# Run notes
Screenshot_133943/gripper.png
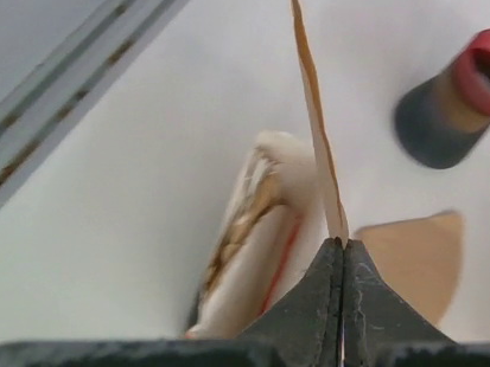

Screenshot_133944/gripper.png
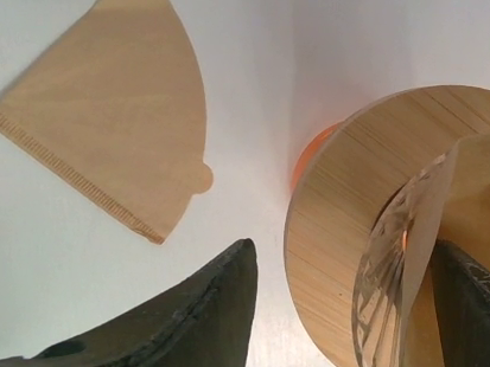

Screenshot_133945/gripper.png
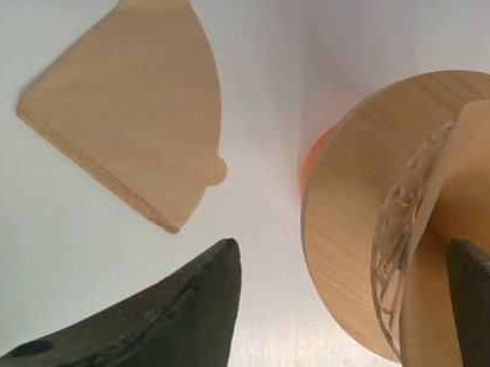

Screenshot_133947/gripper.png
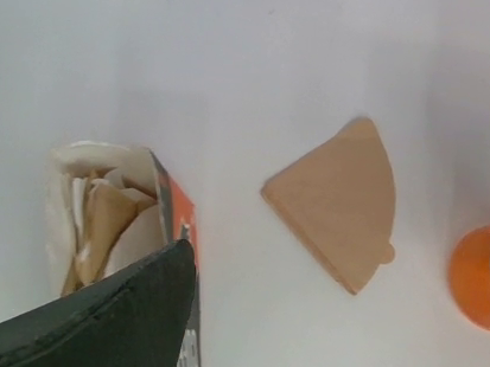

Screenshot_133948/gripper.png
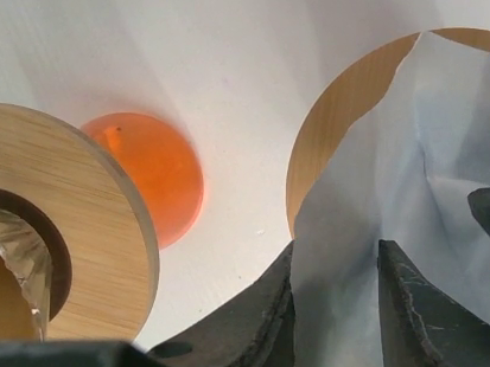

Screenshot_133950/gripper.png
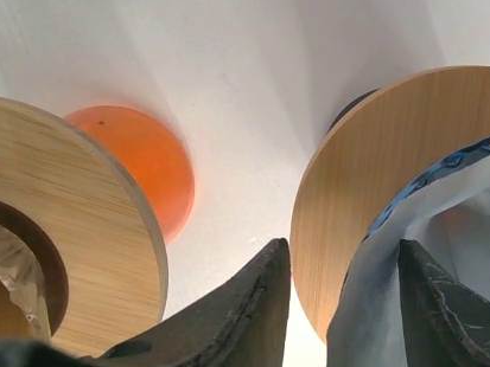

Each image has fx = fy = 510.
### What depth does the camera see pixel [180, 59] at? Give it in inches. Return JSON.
{"result_in": 11.8}

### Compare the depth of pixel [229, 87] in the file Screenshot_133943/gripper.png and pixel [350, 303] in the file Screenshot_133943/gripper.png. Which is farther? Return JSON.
{"result": "pixel [229, 87] in the file Screenshot_133943/gripper.png"}

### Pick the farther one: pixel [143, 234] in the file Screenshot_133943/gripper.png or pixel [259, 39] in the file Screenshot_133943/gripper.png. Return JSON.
{"result": "pixel [259, 39] in the file Screenshot_133943/gripper.png"}

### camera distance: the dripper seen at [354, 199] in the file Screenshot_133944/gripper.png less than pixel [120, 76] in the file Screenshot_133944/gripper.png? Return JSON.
{"result": true}

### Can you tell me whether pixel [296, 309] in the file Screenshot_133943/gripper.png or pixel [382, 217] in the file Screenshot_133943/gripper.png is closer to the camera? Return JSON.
{"result": "pixel [296, 309] in the file Screenshot_133943/gripper.png"}

